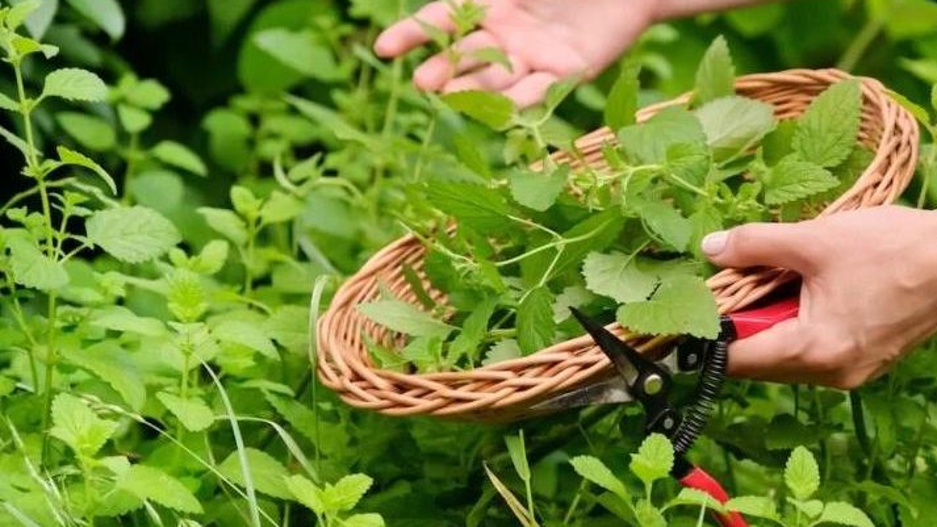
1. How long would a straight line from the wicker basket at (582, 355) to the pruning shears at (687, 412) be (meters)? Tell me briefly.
Somewhere around 0.08 m.
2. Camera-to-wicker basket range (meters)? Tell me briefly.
Depth: 1.39 m.
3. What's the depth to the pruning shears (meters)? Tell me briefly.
Estimated at 1.44 m.
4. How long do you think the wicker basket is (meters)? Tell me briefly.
0.36 m or so.
